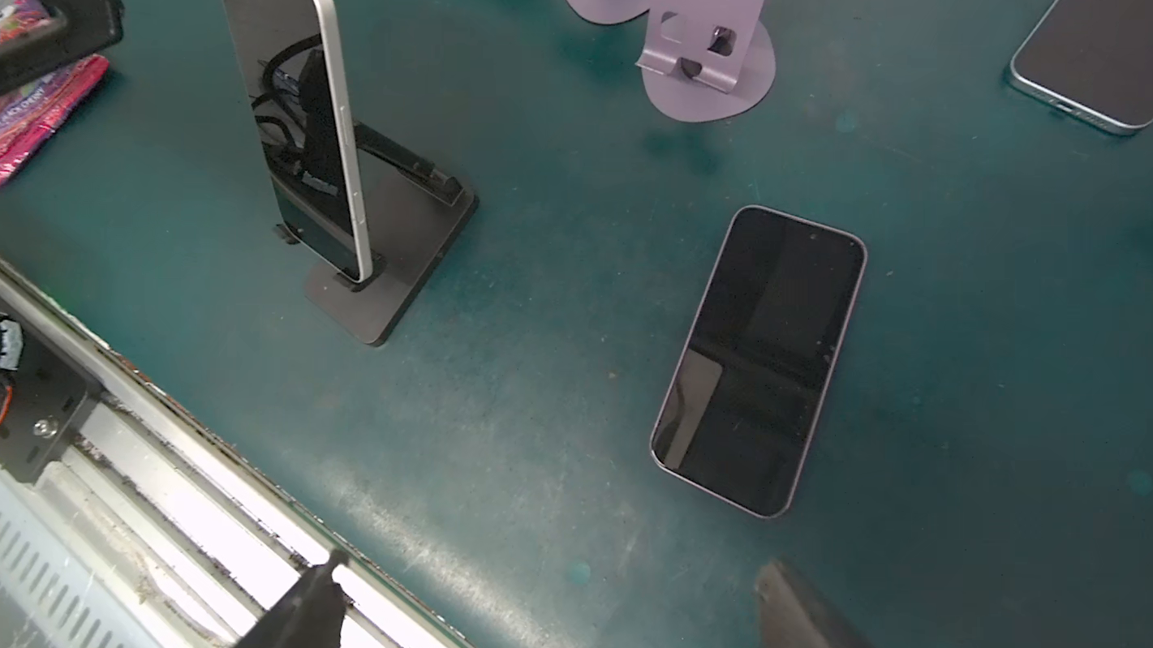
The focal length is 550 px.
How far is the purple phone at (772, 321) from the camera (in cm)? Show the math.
Actual span ≈ 14.7 cm
Endpoints: (713, 494), (807, 220)
Apparent span = sqrt((807 - 713)^2 + (494 - 220)^2) = 290 px
Depth = focal length * actual span / apparent span = 550 * 14.7 / 290 = 27.9 cm
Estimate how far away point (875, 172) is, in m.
0.312
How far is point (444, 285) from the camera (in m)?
0.345
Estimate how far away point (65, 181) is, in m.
0.446
